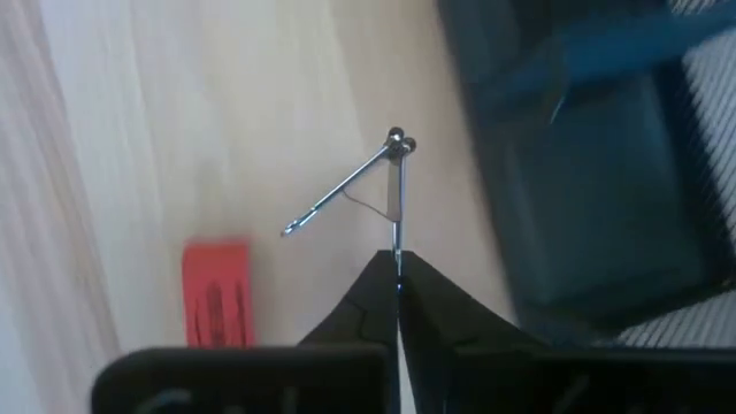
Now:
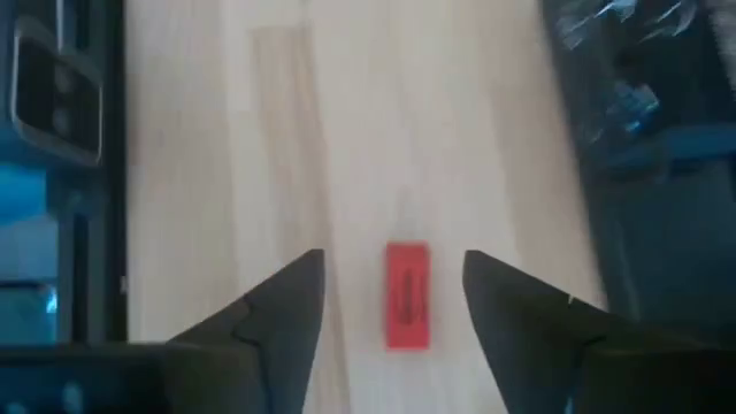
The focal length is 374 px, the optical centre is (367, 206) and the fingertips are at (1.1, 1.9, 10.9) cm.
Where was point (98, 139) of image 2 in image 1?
out of view
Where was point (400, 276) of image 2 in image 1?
[203, 293]
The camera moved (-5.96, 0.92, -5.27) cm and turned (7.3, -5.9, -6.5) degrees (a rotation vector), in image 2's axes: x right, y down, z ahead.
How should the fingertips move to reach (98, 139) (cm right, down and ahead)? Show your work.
In image 1: out of view, so can't triangulate
Depth ~ 15.9 cm
Right of the camera ~ -11.6 cm
Down from the camera ~ -2.9 cm
From the fingertips = (right, down, depth) - fingertips = (-11.6, -2.9, 15.9) - (1.1, 1.9, 10.9) = (-12.7, -4.8, 5.0) cm
Would the fingertips close on that exact spot? no
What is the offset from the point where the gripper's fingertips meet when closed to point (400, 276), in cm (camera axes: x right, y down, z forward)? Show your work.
In image 1: (203, 293)
Lens distortion: small
Without the rotation = (203, 293) rotated by (-7.3, 5.9, 6.5) degrees = (231, 323)
Parallax in x = 231 - 400 = -169 px
Pixels from centre = 231 - 367 = -136 px
Depth = (focal length * move right - pixels from centre * move ahead) / parallax = (374 * (-5.96) - (-136) * (-5.27)) / (-169) = (-2229.04 - 716.72) / (-169) = -2945.76 / (-169) = 17.4 cm
Right of the camera = (x - centre x) * depth / focal length = (400 - 367) * 17.4 / 374 = 1.5 cm
Down from the camera = (y - centre y) * depth / focal length = (276 - 206) * 17.4 / 374 = 3.3 cm
From the fingertips = (right, down, depth) - fingertips = (1.5, 3.3, 17.4) - (1.1, 1.9, 10.9) = (0.4, 1.4, 6.5) cm
Would the fingertips close on that exact spot? no
